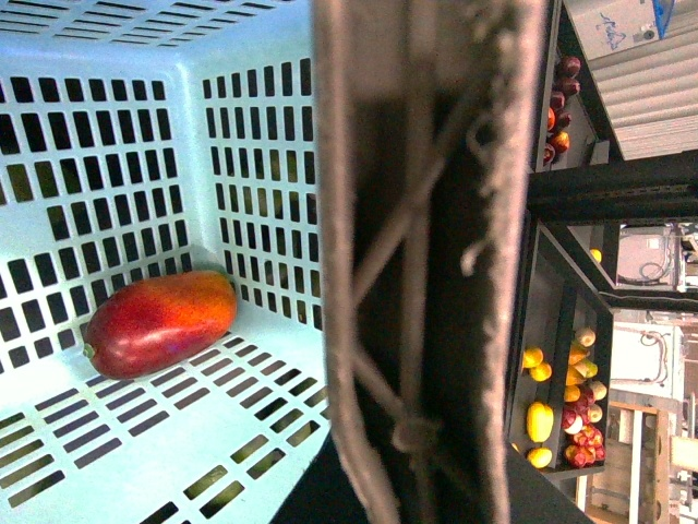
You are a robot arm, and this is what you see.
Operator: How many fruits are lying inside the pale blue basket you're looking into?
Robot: There is one fruit inside the basket.
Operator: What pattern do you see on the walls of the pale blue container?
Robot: The walls have rows of small rectangular openings that form a grid.
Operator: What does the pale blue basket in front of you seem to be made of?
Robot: Molded plastic.
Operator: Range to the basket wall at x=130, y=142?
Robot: ~28.3 cm
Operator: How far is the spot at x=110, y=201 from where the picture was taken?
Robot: ~28.7 cm
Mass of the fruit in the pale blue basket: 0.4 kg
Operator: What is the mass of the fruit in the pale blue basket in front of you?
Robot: The fruit's mass is 0.4 kg.
